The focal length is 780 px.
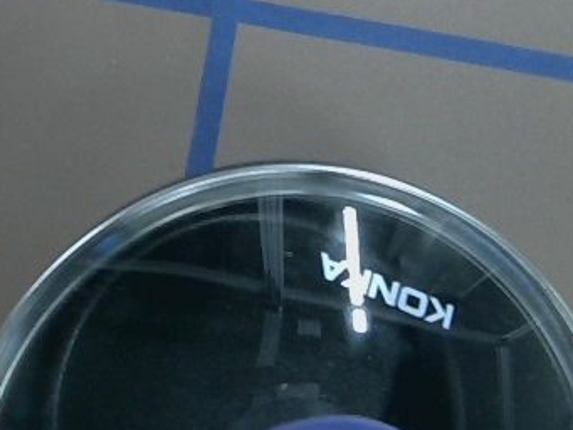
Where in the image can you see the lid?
[187,385]

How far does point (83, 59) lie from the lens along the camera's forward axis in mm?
286

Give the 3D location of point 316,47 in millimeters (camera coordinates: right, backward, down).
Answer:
(12, -300, -65)

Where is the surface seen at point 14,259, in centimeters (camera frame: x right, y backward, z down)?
(-10.0, -28.1, 1.7)

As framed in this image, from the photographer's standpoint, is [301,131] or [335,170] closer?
[335,170]

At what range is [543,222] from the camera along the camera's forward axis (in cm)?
31.2

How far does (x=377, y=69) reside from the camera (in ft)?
0.996

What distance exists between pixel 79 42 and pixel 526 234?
18.7cm

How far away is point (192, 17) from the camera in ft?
0.962

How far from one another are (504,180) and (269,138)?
0.305ft

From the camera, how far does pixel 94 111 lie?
0.941 feet

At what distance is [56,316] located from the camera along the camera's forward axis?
23.8 centimetres

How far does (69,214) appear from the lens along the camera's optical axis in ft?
0.933

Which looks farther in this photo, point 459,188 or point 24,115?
point 459,188

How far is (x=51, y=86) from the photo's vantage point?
0.934ft

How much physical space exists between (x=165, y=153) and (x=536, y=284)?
0.447ft
